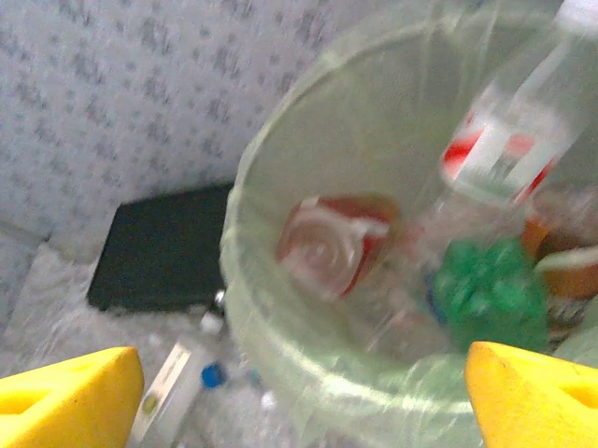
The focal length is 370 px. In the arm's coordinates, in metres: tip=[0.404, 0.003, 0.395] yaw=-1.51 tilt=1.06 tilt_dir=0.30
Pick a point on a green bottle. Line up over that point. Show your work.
Green bottle: pixel (491, 289)
Where the gripper would land: (385, 400)
Error right in the picture ~ 0.059 m
Error up in the picture ~ 0.055 m
Picture right, in the arm's axes = (cos(yaw), sin(yaw)) = (cos(-1.51), sin(-1.51)) = (0.061, -0.998)
Picture up, in the arm's axes = (-sin(yaw), cos(yaw)) = (0.998, 0.061)
Move = error right * picture right + error up * picture up = 0.059 * (0.061, -0.998) + 0.055 * (0.998, 0.061) = (0.058, -0.056) m
New position = tip + move = (0.404, 0.003) + (0.058, -0.056) = (0.462, -0.053) m
Length of the move = sqrt(0.058**2 + (-0.056)**2) = 0.081 m
Lined up to begin with (within 0.02 m)? 0.081 >= 0.02, so no
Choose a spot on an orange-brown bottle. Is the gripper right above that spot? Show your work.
Orange-brown bottle: pixel (332, 243)
Where the gripper would land: (385, 400)
Error right in the picture ~ -0.031 m
Error up in the picture ~ 0.106 m
Picture right, in the arm's axes = (cos(yaw), sin(yaw)) = (cos(-1.51), sin(-1.51)) = (0.061, -0.998)
Picture up, in the arm's axes = (-sin(yaw), cos(yaw)) = (0.998, 0.061)
Move = error right * picture right + error up * picture up = -0.031 * (0.061, -0.998) + 0.106 * (0.998, 0.061) = (0.104, 0.037) m
New position = tip + move = (0.404, 0.003) + (0.104, 0.037) = (0.508, 0.040) m
Length of the move = sqrt(0.104**2 + 0.037**2) = 0.110 m
Lined up (within 0.02 m)? 0.110 >= 0.02, so no
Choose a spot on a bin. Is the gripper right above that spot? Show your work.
Bin: pixel (252, 280)
Where the gripper would land: (385, 400)
Error right in the picture ~ -0.077 m
Error up in the picture ~ 0.076 m
Picture right, in the arm's axes = (cos(yaw), sin(yaw)) = (cos(-1.51), sin(-1.51)) = (0.061, -0.998)
Picture up, in the arm's axes = (-sin(yaw), cos(yaw)) = (0.998, 0.061)
Move = error right * picture right + error up * picture up = -0.077 * (0.061, -0.998) + 0.076 * (0.998, 0.061) = (0.071, 0.081) m
New position = tip + move = (0.404, 0.003) + (0.071, 0.081) = (0.475, 0.084) m
Length of the move = sqrt(0.071**2 + 0.081**2) = 0.108 m
Lined up (within 0.02 m)? 0.108 >= 0.02, so no
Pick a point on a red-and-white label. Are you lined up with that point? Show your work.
Red-and-white label: pixel (509, 140)
Where the gripper would land: (385, 400)
Error right in the picture ~ 0.091 m
Error up in the picture ~ 0.136 m
Picture right, in the arm's axes = (cos(yaw), sin(yaw)) = (cos(-1.51), sin(-1.51)) = (0.061, -0.998)
Picture up, in the arm's axes = (-sin(yaw), cos(yaw)) = (0.998, 0.061)
Move = error right * picture right + error up * picture up = 0.091 * (0.061, -0.998) + 0.136 * (0.998, 0.061) = (0.141, -0.083) m
New position = tip + move = (0.404, 0.003) + (0.141, -0.083) = (0.545, -0.080) m
Length of the move = sqrt(0.141**2 + (-0.083)**2) = 0.164 m
Lined up (within 0.02 m)? 0.164 >= 0.02, so no
